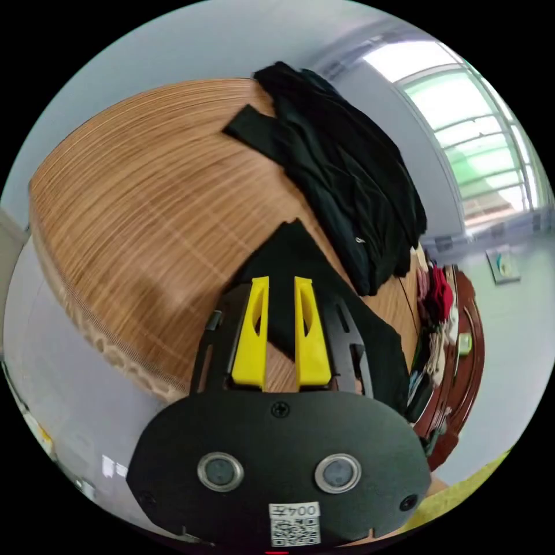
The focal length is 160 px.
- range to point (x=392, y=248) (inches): 21.9
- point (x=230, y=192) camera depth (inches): 11.7
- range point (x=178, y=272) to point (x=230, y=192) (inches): 7.6
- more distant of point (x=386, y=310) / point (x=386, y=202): point (x=386, y=310)
